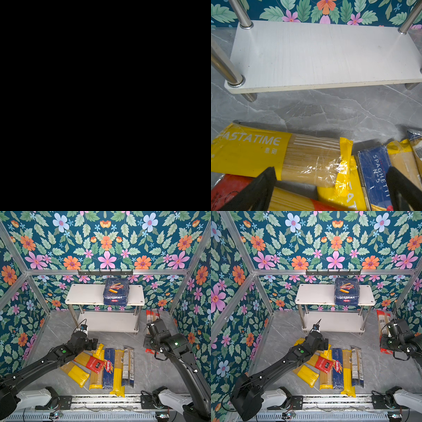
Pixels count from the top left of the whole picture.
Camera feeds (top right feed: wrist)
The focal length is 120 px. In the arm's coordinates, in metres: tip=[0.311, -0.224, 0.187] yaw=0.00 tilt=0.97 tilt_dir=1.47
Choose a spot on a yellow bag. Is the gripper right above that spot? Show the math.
Yellow bag: pixel (262, 153)
Spot straight below the gripper: (319, 175)
Gap right in the picture ~ -0.105 m
Gap up in the picture ~ 0.033 m
Picture right, in the arm's axes = (cos(yaw), sin(yaw)) = (cos(0.00), sin(0.00)) = (1.000, 0.000)
Picture up, in the arm's axes = (-sin(yaw), cos(yaw)) = (0.000, 1.000)
Move = gap right * picture right + gap up * picture up = -0.105 * (1.000, 0.000) + 0.033 * (0.000, 1.000) = (-0.105, 0.033) m
Goal = tip + move = (0.311, -0.224) + (-0.105, 0.033) = (0.206, -0.191) m
Length of the move = sqrt((-0.105)**2 + 0.033**2) = 0.110 m
Lined up (within 0.02 m)? 0.110 >= 0.02, so no
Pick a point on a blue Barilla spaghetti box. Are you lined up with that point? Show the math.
Blue Barilla spaghetti box: pixel (374, 173)
Spot straight below the gripper: (319, 175)
Gap right in the picture ~ 0.107 m
Gap up in the picture ~ 0.002 m
Picture right, in the arm's axes = (cos(yaw), sin(yaw)) = (cos(0.00), sin(0.00)) = (1.000, 0.000)
Picture up, in the arm's axes = (-sin(yaw), cos(yaw)) = (0.000, 1.000)
Move = gap right * picture right + gap up * picture up = 0.107 * (1.000, 0.000) + 0.002 * (0.000, 1.000) = (0.107, 0.002) m
Goal = tip + move = (0.311, -0.224) + (0.107, 0.002) = (0.418, -0.222) m
Length of the move = sqrt(0.107**2 + 0.002**2) = 0.107 m
Lined up (within 0.02 m)? 0.107 >= 0.02, so no
